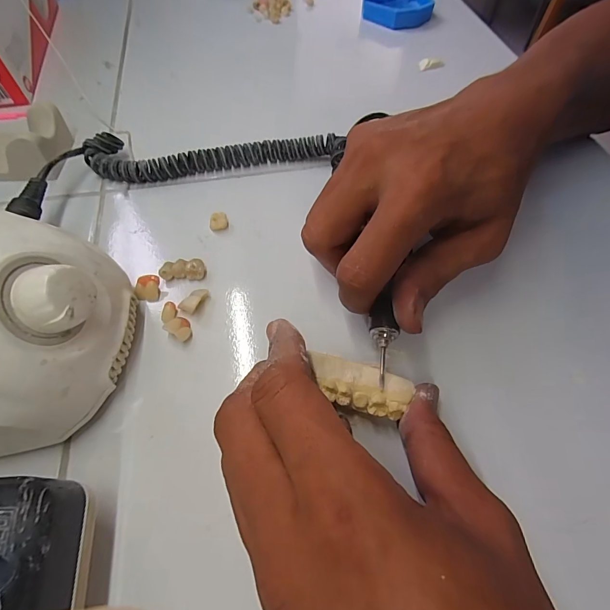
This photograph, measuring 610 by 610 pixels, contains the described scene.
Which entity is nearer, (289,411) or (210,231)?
(289,411)

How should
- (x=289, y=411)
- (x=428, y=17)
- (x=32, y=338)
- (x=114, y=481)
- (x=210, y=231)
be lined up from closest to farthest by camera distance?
1. (x=289, y=411)
2. (x=32, y=338)
3. (x=114, y=481)
4. (x=210, y=231)
5. (x=428, y=17)

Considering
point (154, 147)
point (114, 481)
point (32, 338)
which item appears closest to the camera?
point (32, 338)

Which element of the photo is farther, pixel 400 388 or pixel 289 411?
pixel 400 388

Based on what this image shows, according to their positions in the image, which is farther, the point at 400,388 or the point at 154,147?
the point at 154,147

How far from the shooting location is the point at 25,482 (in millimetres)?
127

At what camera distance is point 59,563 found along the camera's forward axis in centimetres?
12.7

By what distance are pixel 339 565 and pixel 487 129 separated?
0.188 metres

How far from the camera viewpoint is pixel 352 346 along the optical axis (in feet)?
0.680

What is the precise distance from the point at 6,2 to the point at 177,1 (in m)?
0.232

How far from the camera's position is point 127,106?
61.7cm

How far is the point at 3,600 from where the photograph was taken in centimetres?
11.2

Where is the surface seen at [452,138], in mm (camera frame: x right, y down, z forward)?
(70, -79, 165)

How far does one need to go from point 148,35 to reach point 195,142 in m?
0.179

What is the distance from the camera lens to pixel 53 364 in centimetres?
15.7

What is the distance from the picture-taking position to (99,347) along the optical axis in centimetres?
17.7

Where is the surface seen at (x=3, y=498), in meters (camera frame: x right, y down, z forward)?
(-0.095, 0.060, 0.121)

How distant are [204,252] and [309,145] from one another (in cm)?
11.3

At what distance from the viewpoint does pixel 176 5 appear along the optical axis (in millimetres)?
462

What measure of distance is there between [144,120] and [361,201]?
2.033 ft

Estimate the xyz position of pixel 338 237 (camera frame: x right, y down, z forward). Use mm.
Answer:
(18, -36, 190)

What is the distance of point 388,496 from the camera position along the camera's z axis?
4.26 inches

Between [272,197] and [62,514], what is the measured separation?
20.8 centimetres
